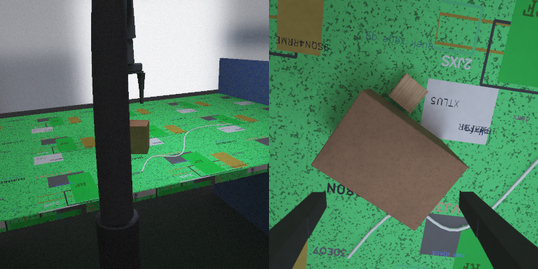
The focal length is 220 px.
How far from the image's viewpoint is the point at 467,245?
0.329 meters

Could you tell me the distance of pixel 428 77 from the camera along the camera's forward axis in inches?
10.67

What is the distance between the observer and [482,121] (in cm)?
28.9

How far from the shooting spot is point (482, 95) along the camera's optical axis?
281 mm

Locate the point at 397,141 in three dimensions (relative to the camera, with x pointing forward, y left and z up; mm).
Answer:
(185, 5, -6)

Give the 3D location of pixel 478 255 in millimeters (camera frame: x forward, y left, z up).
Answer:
(334, -112, -182)

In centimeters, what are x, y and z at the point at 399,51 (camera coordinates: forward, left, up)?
(26.2, 0.5, 9.9)

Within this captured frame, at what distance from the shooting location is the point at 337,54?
0.844ft

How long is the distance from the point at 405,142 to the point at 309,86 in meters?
0.154

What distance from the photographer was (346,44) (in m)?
0.256

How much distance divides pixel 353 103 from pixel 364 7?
14.2cm

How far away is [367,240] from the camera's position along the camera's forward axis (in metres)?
0.315

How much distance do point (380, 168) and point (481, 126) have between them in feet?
0.536

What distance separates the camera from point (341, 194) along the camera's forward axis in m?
0.297

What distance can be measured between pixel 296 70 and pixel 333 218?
0.204m

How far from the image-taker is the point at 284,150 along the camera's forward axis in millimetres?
278

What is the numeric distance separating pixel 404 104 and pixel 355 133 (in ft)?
0.270
